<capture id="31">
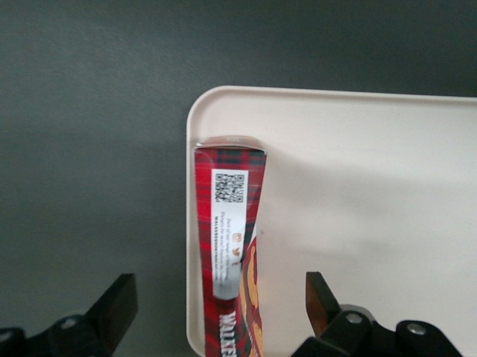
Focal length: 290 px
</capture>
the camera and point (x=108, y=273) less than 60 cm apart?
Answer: Yes.
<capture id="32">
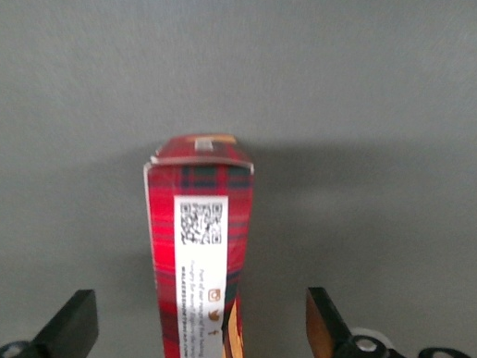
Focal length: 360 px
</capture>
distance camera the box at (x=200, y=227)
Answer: Roughly 13.1 cm.
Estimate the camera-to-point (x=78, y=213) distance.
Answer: It's about 23.1 cm away.
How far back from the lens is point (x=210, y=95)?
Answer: 22.2 cm from the camera.
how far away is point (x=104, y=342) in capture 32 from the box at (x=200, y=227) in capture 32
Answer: Roughly 17.7 cm in a straight line.
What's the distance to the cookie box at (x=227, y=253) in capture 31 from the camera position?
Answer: Approximately 16.0 cm.
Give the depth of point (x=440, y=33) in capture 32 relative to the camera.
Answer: It's roughly 22.5 cm from the lens.
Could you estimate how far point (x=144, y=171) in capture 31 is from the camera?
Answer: I'd estimate 26.3 cm.
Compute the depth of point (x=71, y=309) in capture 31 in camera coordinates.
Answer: Its depth is about 29.0 cm.
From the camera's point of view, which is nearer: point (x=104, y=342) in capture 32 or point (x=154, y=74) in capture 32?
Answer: point (x=154, y=74) in capture 32
